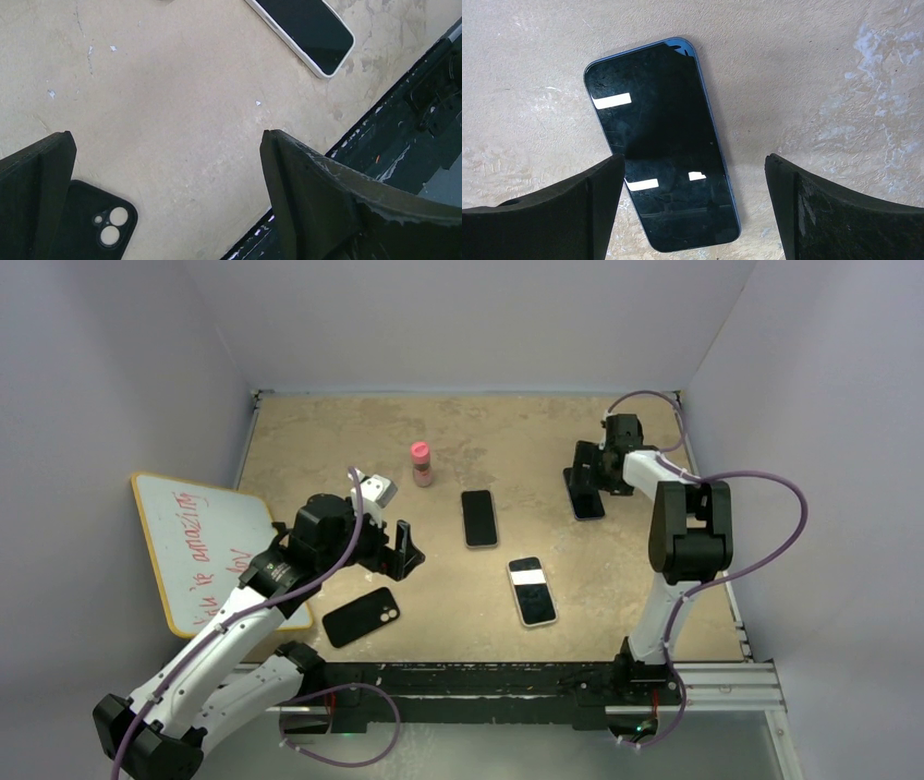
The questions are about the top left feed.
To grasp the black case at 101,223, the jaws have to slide left.
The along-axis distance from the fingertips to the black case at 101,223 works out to 1.1 in.
